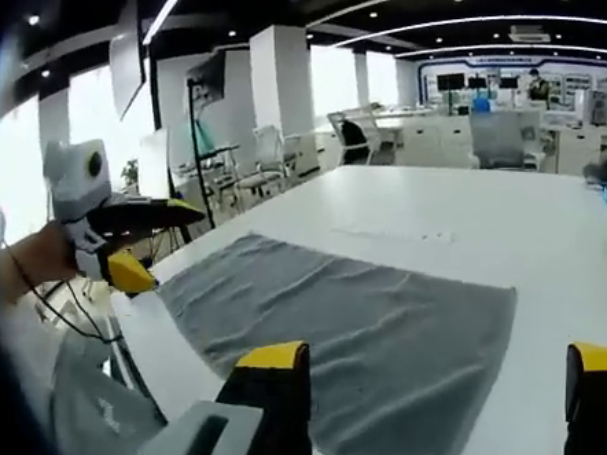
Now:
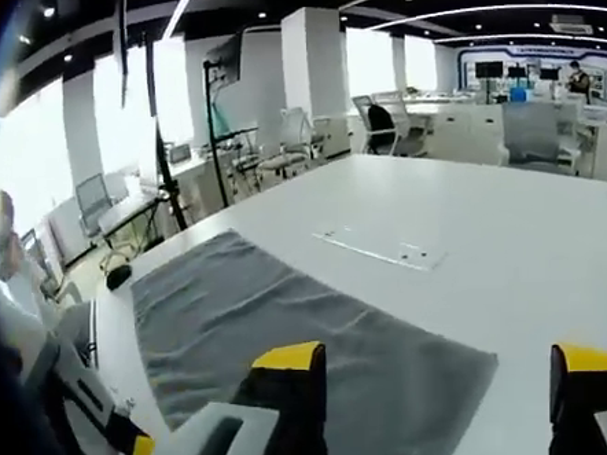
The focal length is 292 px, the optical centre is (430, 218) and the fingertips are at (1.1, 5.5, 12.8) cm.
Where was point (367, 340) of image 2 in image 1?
[418, 292]
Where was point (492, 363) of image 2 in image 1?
[513, 294]
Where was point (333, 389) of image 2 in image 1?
[398, 333]
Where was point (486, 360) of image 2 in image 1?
[509, 293]
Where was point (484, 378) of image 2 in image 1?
[511, 305]
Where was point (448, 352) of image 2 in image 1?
[481, 292]
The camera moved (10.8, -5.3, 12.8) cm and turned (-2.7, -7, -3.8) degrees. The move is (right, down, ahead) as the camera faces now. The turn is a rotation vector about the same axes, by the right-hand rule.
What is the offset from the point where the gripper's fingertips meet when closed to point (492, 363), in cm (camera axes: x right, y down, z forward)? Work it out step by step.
Same point in image 1: (513, 294)
Lens distortion: too large to triangulate
Estimated depth ~ 29.5 cm
Right of the camera ~ 7.0 cm
Down from the camera ~ 16.4 cm
From the fingertips = (right, down, depth) - fingertips = (7.0, 16.4, 29.5) - (1.1, 5.5, 12.8) = (5.9, 10.9, 16.7) cm
Between the fingers? no
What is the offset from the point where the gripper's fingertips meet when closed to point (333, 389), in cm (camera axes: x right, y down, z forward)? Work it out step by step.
Same point in image 1: (398, 333)
Lens distortion: too large to triangulate
Estimated depth ~ 26.6 cm
Right of the camera ~ -10.7 cm
Down from the camera ~ 18.7 cm
From the fingertips = (right, down, depth) - fingertips = (-10.7, 18.7, 26.6) - (1.1, 5.5, 12.8) = (-11.8, 13.2, 13.8) cm
Between the fingers? no
